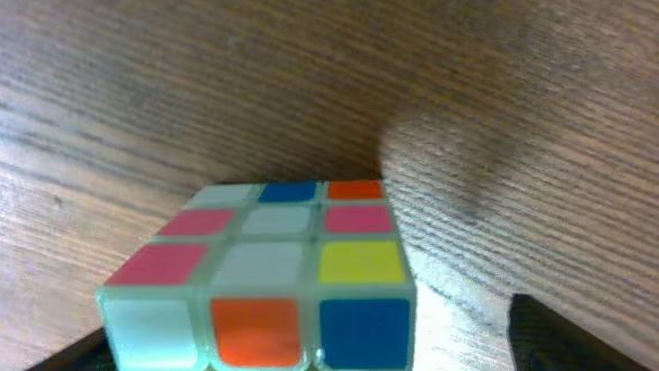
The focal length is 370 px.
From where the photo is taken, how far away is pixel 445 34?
0.325ft

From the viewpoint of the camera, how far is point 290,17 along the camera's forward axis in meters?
0.10

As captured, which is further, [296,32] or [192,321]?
[296,32]

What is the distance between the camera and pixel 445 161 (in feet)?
0.36

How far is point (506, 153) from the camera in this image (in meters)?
0.11

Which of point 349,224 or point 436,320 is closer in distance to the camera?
point 349,224

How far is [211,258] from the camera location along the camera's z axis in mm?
72

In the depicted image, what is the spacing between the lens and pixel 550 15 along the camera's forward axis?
97 millimetres

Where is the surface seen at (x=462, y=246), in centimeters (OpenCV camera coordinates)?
(4.3, 2.0, 12.0)

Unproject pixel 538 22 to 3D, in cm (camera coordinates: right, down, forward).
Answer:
(5.6, -4.4, 9.7)

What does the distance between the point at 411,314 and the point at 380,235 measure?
21mm

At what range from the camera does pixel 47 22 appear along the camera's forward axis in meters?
0.10

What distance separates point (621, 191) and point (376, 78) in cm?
8.3

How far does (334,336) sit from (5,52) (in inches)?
4.82

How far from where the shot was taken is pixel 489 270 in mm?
122

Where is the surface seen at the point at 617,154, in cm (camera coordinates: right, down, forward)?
(8.5, -0.9, 10.8)

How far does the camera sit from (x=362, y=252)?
73 mm

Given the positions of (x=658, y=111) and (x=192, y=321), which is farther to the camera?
(x=658, y=111)

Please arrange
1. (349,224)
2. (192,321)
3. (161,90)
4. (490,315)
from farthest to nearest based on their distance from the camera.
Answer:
1. (490,315)
2. (161,90)
3. (349,224)
4. (192,321)

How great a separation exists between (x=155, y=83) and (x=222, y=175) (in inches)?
1.29

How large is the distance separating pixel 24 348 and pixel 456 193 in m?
0.17

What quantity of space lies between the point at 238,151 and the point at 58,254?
7.7 cm

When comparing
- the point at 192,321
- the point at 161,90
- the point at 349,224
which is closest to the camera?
the point at 192,321
